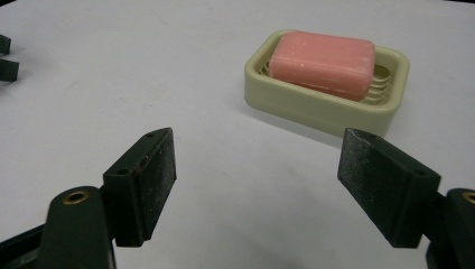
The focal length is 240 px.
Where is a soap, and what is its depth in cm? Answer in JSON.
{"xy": [322, 63], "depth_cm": 18.1}
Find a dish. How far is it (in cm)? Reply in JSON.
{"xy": [314, 109], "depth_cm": 18.6}
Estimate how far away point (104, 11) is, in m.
0.379
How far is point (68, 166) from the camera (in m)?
0.196
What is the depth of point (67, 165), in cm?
19.8
